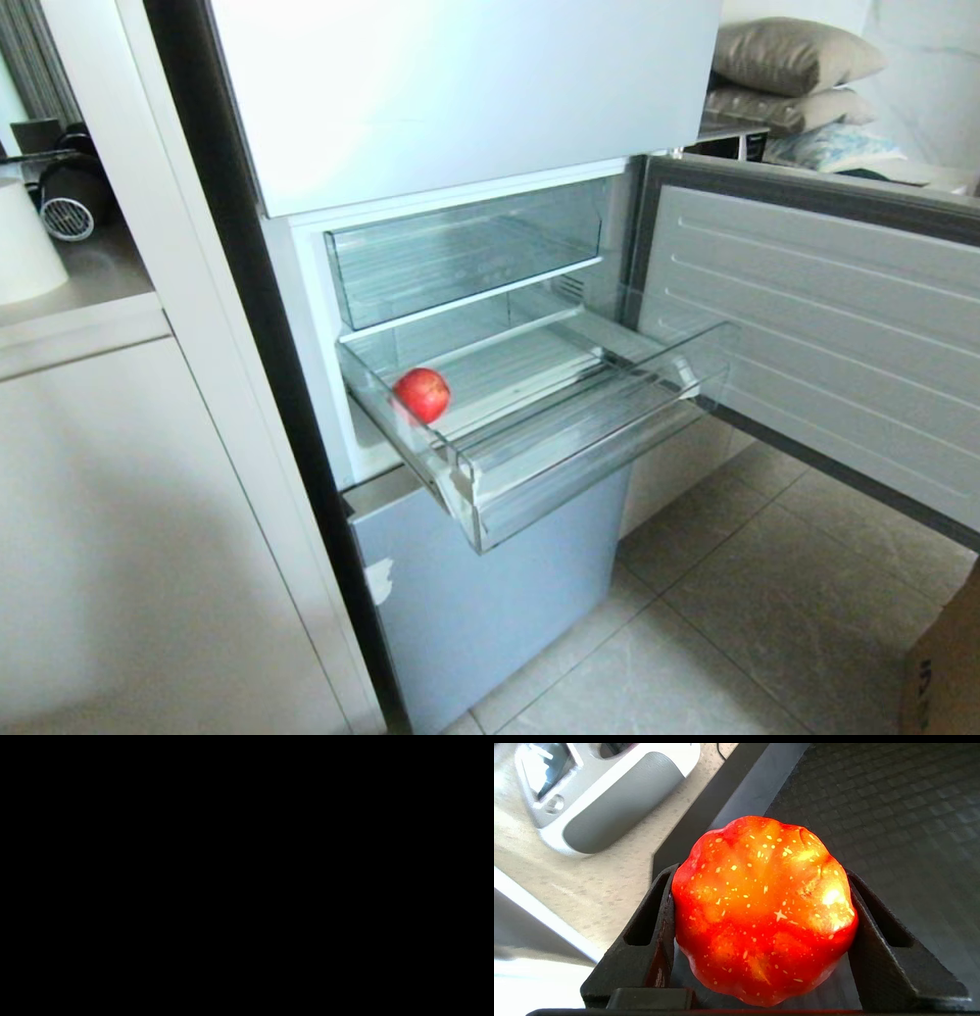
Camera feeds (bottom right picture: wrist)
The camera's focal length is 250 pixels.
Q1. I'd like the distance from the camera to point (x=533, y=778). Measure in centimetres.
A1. Approximately 22.5 cm.

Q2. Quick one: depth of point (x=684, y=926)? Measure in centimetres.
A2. Approximately 9.2 cm.

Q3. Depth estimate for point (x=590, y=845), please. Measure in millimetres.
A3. Approximately 222 mm.

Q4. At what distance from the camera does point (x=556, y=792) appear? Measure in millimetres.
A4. Approximately 203 mm.

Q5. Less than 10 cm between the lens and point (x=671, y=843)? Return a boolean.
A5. False

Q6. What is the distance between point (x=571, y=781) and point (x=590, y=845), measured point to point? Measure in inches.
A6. Approximately 2.2 in.

